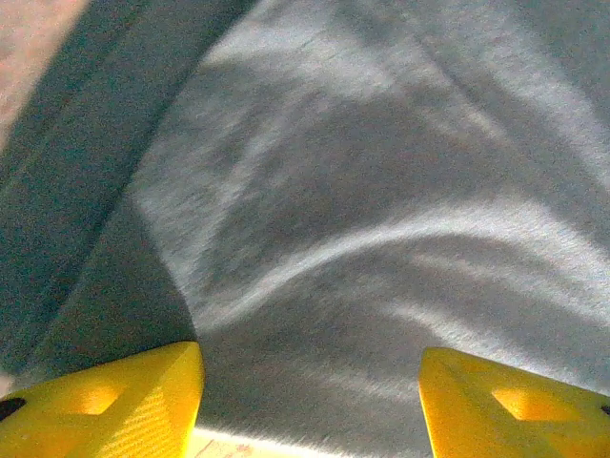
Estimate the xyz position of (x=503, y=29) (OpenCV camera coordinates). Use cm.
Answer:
(5.7, -5.7, 10.6)

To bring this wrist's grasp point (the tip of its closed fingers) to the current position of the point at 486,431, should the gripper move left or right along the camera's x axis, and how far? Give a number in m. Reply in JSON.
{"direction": "right", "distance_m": 0.029}

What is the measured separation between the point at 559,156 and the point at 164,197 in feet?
0.422

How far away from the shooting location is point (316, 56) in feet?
0.290

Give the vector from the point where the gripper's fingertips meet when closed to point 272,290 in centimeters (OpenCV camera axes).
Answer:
(-1.0, -1.8, 0.6)

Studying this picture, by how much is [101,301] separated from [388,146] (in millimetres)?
81

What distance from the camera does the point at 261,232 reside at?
94 millimetres

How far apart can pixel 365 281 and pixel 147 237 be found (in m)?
0.061

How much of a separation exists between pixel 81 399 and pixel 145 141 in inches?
2.07

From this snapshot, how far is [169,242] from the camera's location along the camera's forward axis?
0.284ft

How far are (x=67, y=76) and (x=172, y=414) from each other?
7.1 centimetres

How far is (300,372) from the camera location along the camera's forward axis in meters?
0.109

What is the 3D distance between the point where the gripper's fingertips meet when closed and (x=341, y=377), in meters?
0.027

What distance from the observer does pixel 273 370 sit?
105mm

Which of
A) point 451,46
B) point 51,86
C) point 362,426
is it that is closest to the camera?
point 51,86

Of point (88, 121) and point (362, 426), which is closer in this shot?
point (88, 121)

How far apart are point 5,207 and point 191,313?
0.045m

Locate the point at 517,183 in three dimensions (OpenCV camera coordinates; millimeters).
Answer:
(71, -15, 123)

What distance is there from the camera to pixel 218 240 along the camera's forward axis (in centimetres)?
9.1

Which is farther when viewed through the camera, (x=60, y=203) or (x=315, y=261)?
(x=315, y=261)

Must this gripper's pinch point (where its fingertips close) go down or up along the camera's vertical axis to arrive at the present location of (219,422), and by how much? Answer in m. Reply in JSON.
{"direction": "down", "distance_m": 0.019}

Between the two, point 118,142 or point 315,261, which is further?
point 315,261

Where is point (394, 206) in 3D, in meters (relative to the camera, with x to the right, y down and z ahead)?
(0.026, -0.006, 0.107)

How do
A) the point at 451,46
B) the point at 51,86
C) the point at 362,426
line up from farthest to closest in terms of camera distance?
the point at 362,426, the point at 451,46, the point at 51,86

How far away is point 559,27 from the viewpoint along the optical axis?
0.113 metres

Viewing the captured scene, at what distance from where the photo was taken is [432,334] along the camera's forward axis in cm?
12.5

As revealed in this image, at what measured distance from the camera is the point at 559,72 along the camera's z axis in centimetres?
11.7
